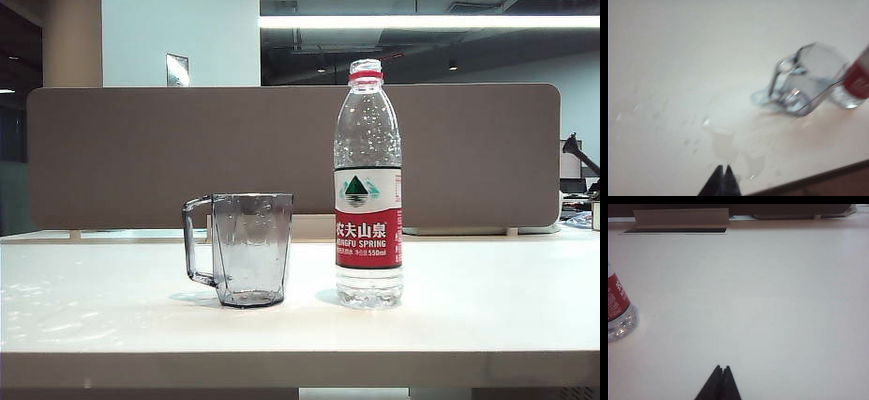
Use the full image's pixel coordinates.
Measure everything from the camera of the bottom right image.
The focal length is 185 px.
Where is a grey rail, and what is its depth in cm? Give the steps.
Position in the image: (681, 218)
Endpoints: (635, 221), (729, 220)
Size in the image = √((729 - 635)² + (221 - 220)²) = 94 px
True size ≈ 36.6 cm
Depth = focal length × true size / size in the image = 185 × 36.6 / 94 = 72.0 cm
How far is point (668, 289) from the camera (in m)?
0.366
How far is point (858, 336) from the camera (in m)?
0.254
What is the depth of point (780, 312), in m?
0.299
